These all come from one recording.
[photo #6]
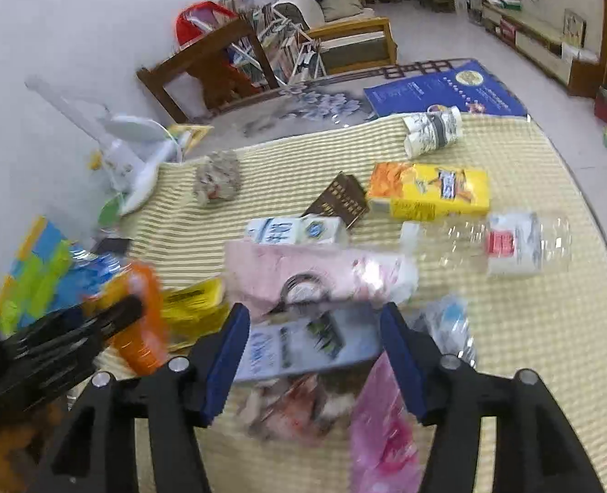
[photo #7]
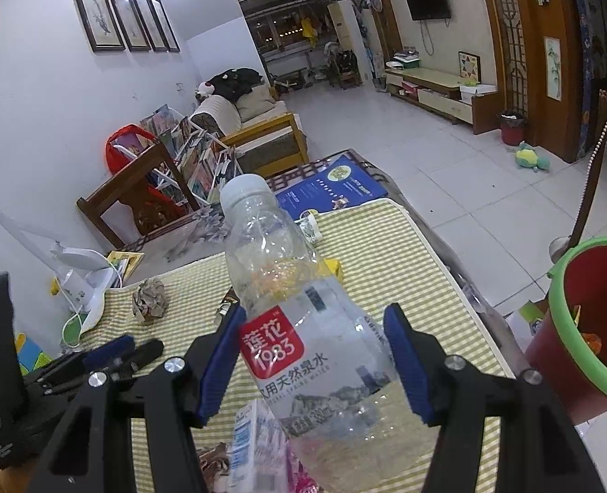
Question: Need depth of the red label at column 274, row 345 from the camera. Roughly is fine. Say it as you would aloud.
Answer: ninety-nine millimetres

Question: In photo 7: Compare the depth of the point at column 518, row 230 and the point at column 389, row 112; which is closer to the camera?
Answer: the point at column 518, row 230

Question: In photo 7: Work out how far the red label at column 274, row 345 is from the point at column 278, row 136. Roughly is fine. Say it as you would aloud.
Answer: two thousand fifty-eight millimetres

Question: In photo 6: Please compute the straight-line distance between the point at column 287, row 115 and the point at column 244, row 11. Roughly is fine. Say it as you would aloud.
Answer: one thousand one hundred thirty-seven millimetres

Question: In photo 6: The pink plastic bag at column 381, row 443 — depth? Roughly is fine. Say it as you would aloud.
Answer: one hundred sixty-six millimetres

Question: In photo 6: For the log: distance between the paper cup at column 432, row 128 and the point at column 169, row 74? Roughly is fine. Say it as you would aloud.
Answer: seven hundred seventy-three millimetres

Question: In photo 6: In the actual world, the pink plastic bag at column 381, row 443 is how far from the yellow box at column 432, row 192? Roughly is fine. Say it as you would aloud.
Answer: two hundred thirty-five millimetres

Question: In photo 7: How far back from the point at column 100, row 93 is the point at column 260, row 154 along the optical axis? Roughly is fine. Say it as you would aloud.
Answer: one thousand one hundred six millimetres

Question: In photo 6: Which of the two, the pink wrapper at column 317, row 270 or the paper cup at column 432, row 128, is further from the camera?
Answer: the paper cup

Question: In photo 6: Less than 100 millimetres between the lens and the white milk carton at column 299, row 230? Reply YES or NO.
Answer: NO

